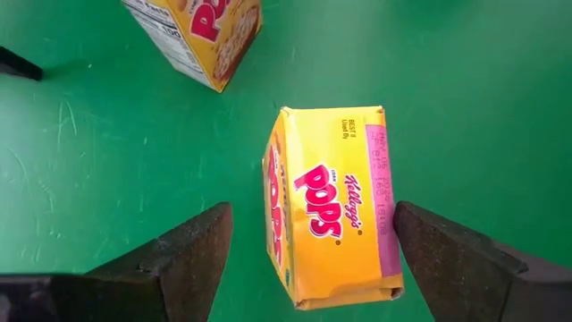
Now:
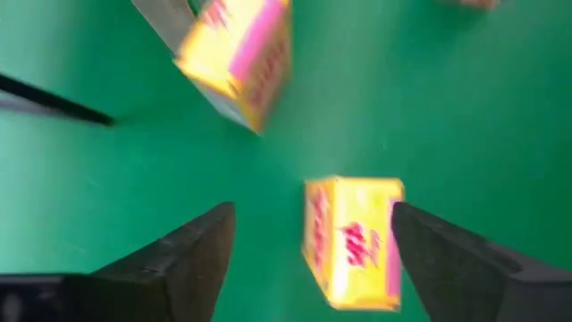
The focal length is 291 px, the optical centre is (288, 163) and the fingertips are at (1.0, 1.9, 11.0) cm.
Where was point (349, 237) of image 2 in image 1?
[312, 191]
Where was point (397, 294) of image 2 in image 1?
[397, 274]
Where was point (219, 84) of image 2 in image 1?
out of view
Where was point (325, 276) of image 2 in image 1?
[285, 265]
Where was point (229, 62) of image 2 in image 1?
out of view
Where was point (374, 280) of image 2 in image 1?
[357, 254]
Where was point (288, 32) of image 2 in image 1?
out of view
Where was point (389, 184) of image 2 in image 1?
[364, 108]
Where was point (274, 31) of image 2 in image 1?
out of view
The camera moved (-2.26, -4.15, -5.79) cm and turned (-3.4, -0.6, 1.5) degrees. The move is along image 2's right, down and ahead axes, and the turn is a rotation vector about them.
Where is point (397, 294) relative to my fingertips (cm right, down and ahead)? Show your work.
Match in image 1: (397, 274)
Lens distortion: small
Corrected for the turn = (397, 274) rotated by (3.4, 0.6, -1.5) degrees = (401, 252)
Shift in y = 252 - 294 = -42 px
Pixels from centre = 252 - 163 = 89 px
Depth = (focal length · move down - pixels from centre · move ahead) / shift = (291 · (-4.15) - 89 · (-5.79)) / (-42) = (-1207.65 - (-515.31)) / (-42) = -692.34 / (-42) = 16.5 cm
Right of the camera = (x - centre x) · depth / focal length = (397 - 288) · 16.5 / 291 = 6.2 cm
Down from the camera = (y - centre y) · depth / focal length = (294 - 163) · 16.5 / 291 = 7.4 cm
Offset = (right, down, depth) - fingertips = (6.2, 7.4, 16.5) - (1.0, 1.9, 11.0) = (5.2, 5.5, 5.5) cm
Between the fingers? no
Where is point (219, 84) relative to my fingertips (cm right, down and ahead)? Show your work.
Match in image 1: out of view, so can't triangulate
Depth ≈ 16.6 cm
Right of the camera = (x - centre x) · depth / focal length = (219 - 288) · 16.6 / 291 = -3.9 cm
Down from the camera = (y - centre y) · depth / focal length = (84 - 163) · 16.6 / 291 = -4.5 cm
Offset = (right, down, depth) - fingertips = (-3.9, -4.5, 16.6) - (1.0, 1.9, 11.0) = (-4.9, -6.4, 5.6) cm
Between the fingers? no
